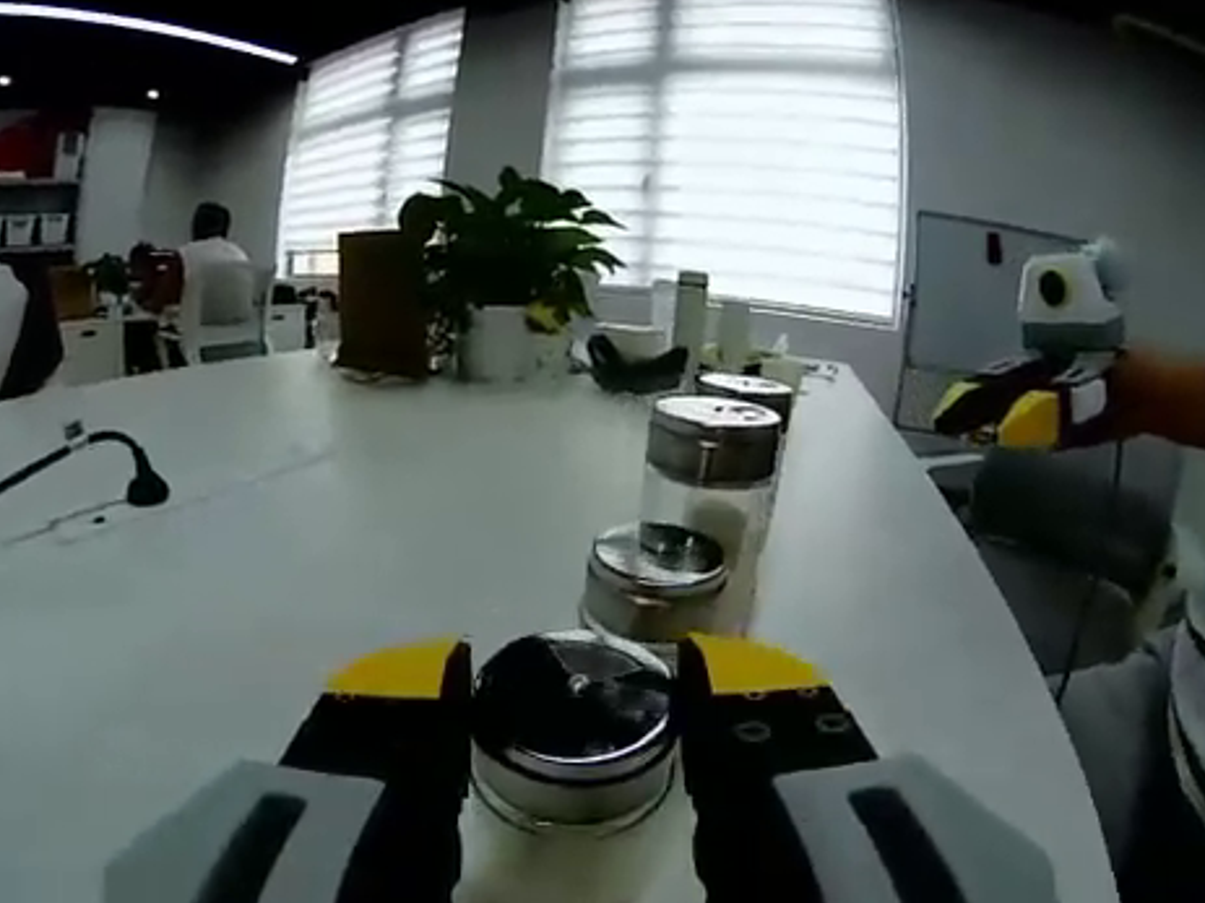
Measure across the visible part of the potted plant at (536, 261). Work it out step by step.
Physical size ≈ 30.9 cm
Edges: (425, 296), (601, 241)
Size in pixels = √((601 - 425)² + (296 - 241)²) = 184 px
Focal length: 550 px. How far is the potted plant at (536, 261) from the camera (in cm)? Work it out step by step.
Depth = focal length · physical size / size in pixels = 550 · 30.9 / 184 = 92.4 cm
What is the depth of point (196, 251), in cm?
200.2
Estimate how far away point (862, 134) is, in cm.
191.2
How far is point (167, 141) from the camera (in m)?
3.55
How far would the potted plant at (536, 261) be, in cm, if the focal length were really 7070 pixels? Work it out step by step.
Depth = focal length · physical size / size in pixels = 7070 · 30.9 / 184 = 1187.3 cm
